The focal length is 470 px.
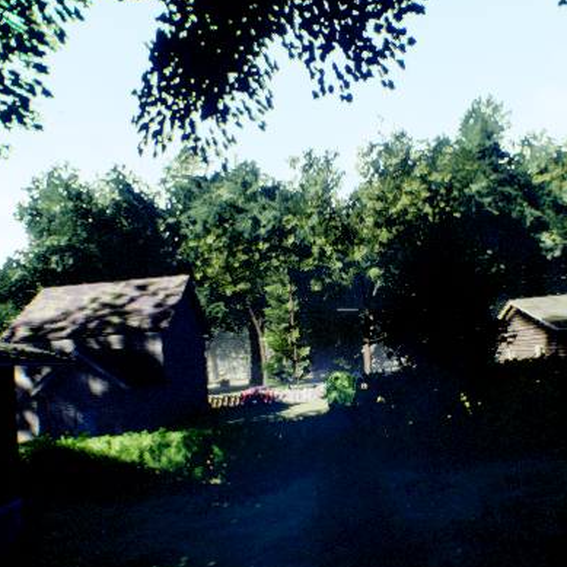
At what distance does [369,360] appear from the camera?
137 ft

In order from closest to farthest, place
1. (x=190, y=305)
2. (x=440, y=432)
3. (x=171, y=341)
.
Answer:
(x=440, y=432), (x=171, y=341), (x=190, y=305)

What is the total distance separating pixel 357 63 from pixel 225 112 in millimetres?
3308

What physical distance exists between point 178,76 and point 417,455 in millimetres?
14192

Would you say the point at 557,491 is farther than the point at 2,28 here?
Yes

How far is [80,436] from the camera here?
696 inches

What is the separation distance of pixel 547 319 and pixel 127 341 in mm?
26275

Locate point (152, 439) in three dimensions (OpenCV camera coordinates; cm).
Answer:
(-459, 562, 1670)

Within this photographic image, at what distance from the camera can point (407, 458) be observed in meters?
16.1

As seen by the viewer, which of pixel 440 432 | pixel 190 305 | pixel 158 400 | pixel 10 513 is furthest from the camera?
pixel 190 305

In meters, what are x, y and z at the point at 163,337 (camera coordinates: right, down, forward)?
(-7.90, 3.82, 32.43)

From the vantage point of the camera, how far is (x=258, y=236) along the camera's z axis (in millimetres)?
75782

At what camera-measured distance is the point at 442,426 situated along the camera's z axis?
1528 centimetres

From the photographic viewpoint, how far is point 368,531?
5.38m

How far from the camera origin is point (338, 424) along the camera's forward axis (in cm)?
1409

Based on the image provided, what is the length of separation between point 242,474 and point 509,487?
358 inches

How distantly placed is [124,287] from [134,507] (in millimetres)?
25500

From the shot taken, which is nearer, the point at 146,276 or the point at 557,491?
the point at 557,491

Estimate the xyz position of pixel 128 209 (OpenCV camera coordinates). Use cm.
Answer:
(-2297, -1078, 7580)

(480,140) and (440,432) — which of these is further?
(480,140)

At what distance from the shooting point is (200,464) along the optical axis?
16088mm

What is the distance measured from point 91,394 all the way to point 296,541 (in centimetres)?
2028

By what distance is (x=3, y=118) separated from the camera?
32.5 feet
